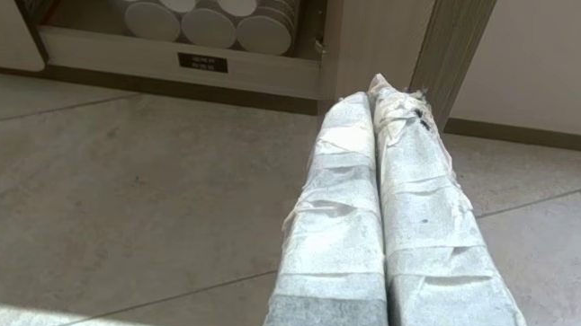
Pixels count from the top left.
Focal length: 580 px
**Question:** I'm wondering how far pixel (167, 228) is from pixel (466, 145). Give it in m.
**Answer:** Around 0.459 metres, point to point.

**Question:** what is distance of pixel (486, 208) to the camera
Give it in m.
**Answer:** Looks like 0.824 metres.

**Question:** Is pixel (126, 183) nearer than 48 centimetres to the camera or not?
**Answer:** No

